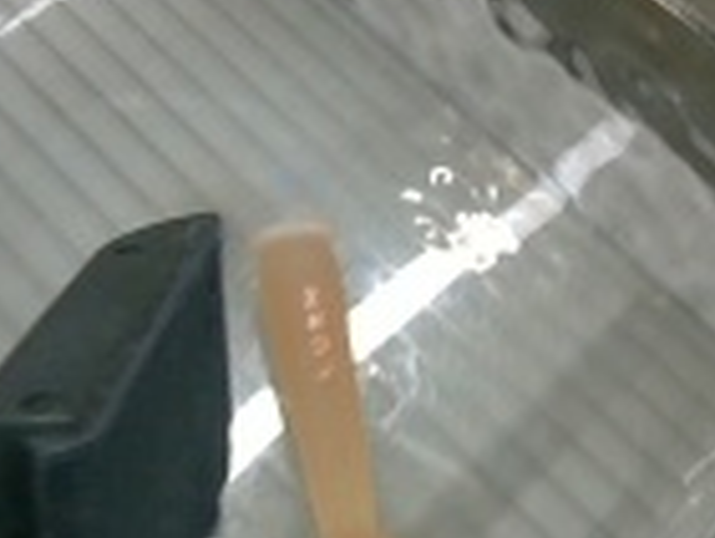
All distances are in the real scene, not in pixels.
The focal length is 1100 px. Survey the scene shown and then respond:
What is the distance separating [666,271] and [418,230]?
0.201ft

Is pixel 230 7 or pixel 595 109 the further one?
pixel 230 7

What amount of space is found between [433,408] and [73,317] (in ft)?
0.55

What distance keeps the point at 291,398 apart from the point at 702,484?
0.09 m

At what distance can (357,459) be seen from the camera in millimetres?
232

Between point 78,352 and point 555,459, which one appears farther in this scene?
point 555,459

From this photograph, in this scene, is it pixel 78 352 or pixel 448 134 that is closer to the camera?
pixel 78 352

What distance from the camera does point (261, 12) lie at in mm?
294

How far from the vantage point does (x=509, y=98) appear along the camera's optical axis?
270 mm

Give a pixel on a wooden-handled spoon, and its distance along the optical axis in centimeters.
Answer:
(342, 454), 23.1 centimeters

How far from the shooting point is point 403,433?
24.3 cm

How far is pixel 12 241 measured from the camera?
10.02 inches

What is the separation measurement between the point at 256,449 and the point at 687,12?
126 mm

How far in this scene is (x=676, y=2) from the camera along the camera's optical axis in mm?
212

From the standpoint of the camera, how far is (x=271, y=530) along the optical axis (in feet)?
0.76

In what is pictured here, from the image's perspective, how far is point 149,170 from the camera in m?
0.27

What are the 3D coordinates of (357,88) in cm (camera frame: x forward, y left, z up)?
(28.5, -0.1, 4.7)

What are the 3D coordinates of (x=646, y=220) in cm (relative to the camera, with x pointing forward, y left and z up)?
(25.8, -6.9, 1.2)
